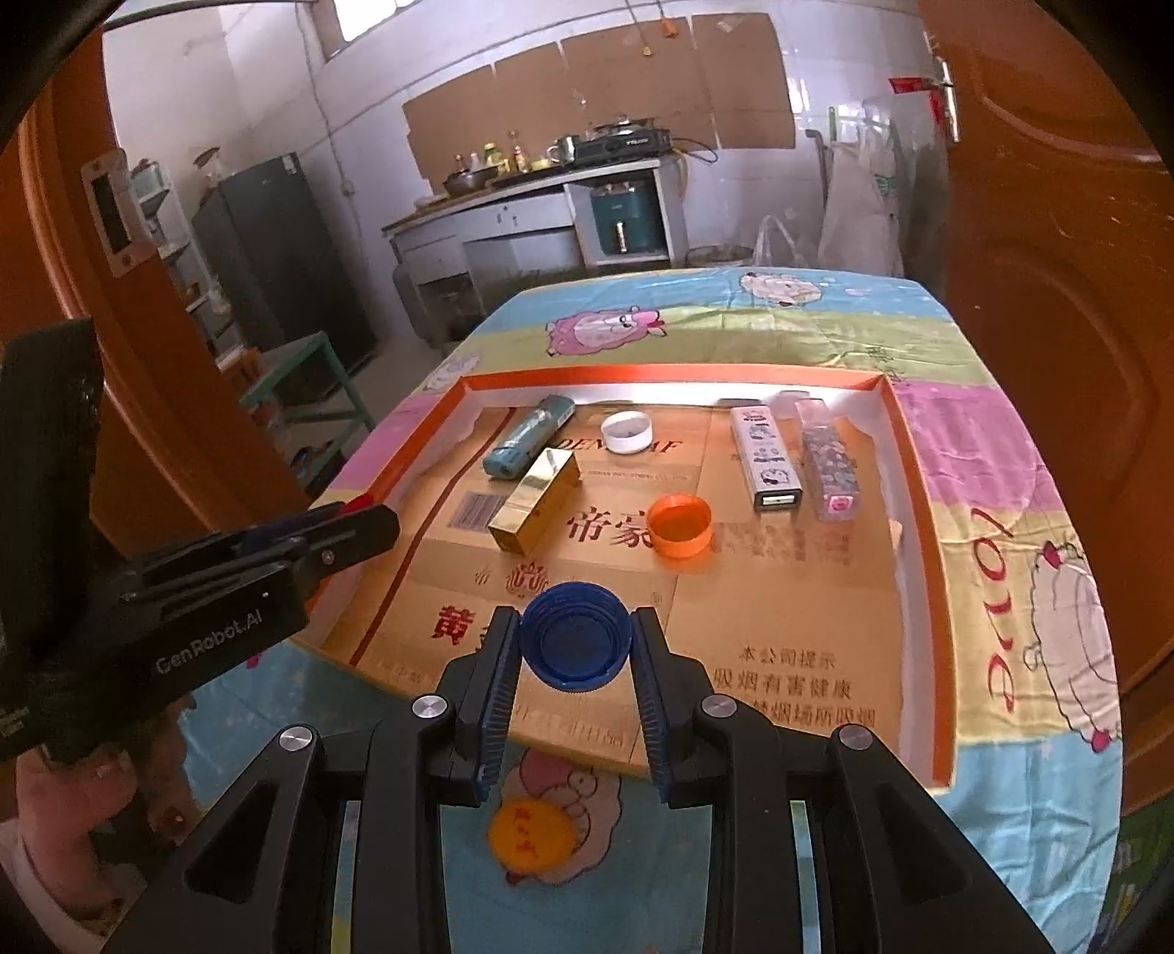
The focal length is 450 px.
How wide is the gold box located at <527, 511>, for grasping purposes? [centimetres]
It measures about 2.4 centimetres.
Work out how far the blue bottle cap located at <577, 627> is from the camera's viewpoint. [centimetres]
About 12.1 centimetres.
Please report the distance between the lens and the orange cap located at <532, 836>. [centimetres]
Looks like 12.6 centimetres.
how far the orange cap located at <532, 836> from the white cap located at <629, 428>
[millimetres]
roughly 223 millimetres
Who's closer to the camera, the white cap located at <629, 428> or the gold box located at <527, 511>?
It's the gold box.
